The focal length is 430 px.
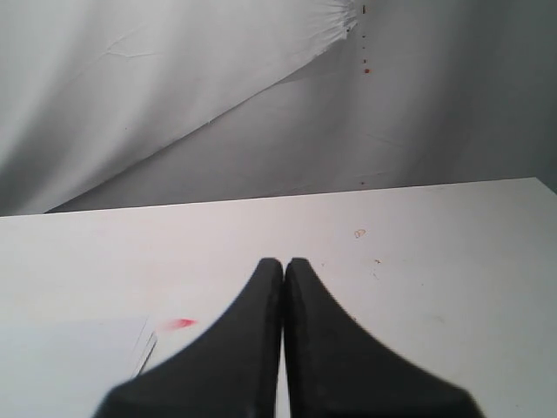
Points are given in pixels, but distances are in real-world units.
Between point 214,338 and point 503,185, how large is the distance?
0.685 meters

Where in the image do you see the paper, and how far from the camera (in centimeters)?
(70, 367), 39.7 centimeters

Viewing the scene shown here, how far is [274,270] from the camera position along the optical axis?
107 mm

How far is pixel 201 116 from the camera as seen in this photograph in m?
0.914

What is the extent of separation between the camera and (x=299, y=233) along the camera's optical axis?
584mm

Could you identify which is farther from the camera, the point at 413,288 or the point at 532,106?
the point at 532,106

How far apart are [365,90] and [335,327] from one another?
84.9 centimetres

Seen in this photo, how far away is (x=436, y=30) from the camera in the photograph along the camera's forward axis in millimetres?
823

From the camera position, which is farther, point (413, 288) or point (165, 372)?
point (413, 288)

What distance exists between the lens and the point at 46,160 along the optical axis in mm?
986

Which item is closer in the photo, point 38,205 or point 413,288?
point 413,288

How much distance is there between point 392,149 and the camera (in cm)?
93.3

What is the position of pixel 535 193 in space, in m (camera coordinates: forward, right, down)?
(0.626, 0.373, 0.004)

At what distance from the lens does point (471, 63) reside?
0.847 metres

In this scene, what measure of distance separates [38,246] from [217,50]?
47.5 centimetres

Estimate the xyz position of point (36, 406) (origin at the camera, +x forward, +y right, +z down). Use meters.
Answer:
(0.359, -0.201, 0.179)

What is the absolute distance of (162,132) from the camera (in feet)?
3.074

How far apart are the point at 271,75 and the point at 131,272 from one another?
0.497 metres
